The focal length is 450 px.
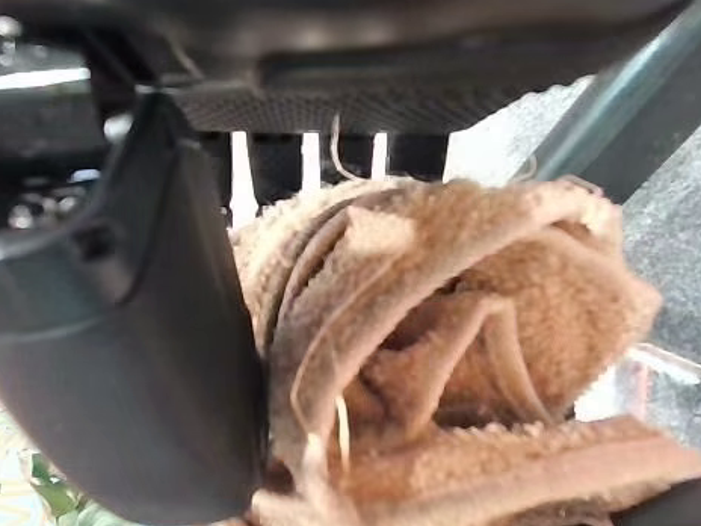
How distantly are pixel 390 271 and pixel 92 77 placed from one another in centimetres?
4.8

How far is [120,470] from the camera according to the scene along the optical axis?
2.63 inches

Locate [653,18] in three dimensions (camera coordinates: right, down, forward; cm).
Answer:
(3.6, -2.9, 5.8)

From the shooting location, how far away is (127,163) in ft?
0.15

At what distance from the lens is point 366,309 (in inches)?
2.86

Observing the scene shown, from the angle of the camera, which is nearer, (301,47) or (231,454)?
(301,47)

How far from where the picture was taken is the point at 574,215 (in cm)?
8.2

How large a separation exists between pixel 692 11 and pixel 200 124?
300mm

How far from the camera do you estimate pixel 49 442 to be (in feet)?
0.20

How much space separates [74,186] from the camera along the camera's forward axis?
0.159 ft

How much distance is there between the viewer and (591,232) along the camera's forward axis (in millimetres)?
85

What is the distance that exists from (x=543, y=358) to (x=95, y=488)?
0.256 feet

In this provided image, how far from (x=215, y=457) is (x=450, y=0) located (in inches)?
2.76

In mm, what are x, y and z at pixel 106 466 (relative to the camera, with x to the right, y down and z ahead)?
(-36, 30, 66)

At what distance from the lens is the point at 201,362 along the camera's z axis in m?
0.06

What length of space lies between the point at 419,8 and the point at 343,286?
0.04 metres

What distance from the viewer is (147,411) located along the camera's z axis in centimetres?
5.9

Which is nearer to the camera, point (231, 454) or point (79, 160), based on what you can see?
point (79, 160)

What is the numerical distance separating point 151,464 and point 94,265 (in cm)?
3.7

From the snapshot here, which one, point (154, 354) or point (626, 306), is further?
point (626, 306)

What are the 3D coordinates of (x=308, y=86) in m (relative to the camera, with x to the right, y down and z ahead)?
(-0.006, -0.024, 0.060)
